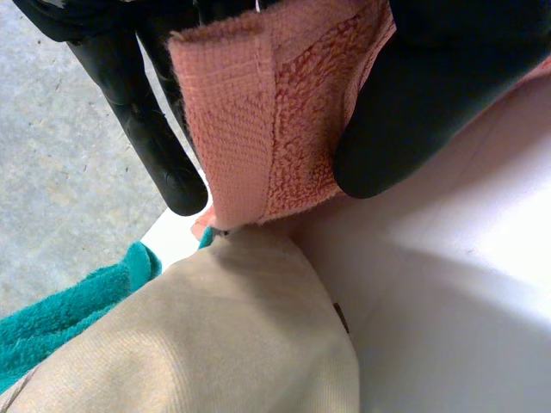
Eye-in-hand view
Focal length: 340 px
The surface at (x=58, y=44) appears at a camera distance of 528 millimeters.
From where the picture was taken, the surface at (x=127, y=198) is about 613 millimeters away.
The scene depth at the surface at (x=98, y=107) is 569 millimeters.
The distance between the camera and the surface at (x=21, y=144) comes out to 527 millimeters.
